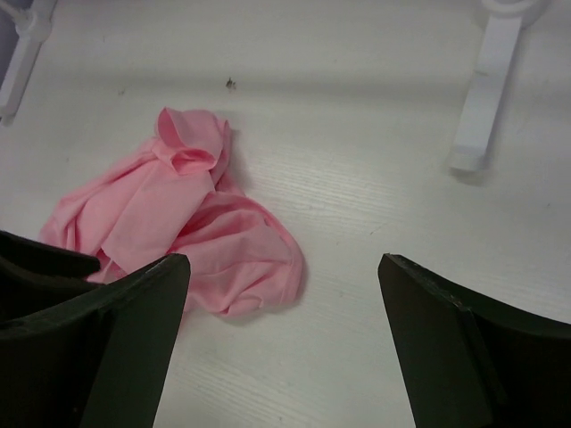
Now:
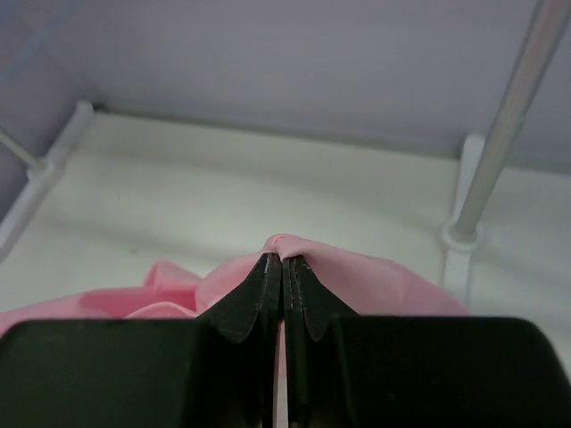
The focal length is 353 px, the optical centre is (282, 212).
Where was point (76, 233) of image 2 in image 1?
[69, 83]
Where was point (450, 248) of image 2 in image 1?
[491, 12]
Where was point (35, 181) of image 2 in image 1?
[23, 36]
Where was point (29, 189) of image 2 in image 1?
[20, 45]
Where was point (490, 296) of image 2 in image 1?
[546, 73]
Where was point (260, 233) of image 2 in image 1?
[248, 47]
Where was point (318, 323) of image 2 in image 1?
on the gripper
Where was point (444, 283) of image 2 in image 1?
[476, 61]
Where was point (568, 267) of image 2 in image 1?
out of view
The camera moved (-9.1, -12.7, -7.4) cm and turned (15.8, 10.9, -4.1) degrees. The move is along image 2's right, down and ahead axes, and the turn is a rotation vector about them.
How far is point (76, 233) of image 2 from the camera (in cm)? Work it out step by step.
In image 1: (69, 83)
Lens distortion: small
Without the rotation = (69, 83) rotated by (-15.8, -10.9, 4.1) degrees = (-8, 157)
Parallax in x = -8 - 76 = -84 px
Pixels from centre = -8 - 282 = -290 px
Depth = (focal length × move right - pixels from centre × move ahead) / parallax = (353 × (-9.1) - (-290) × (-7.4)) / (-84) = (-3212.3 - 2146) / (-84) = -5358.3 / (-84) = 63.8 cm
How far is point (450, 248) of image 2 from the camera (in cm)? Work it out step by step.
In image 1: (491, 12)
Lens distortion: small
Without the rotation = (491, 12) rotated by (-15.8, -10.9, 4.1) degrees = (402, 147)
Parallax in y = 147 - 248 = -101 px
Pixels from centre = 147 - 212 = -65 px
Depth = (focal length × move down - pixels from centre × move ahead) / parallax = (353 × (-12.7) - (-65) × (-7.4)) / (-101) = (-4483.1 - 481) / (-101) = -4964.1 / (-101) = 49.1 cm
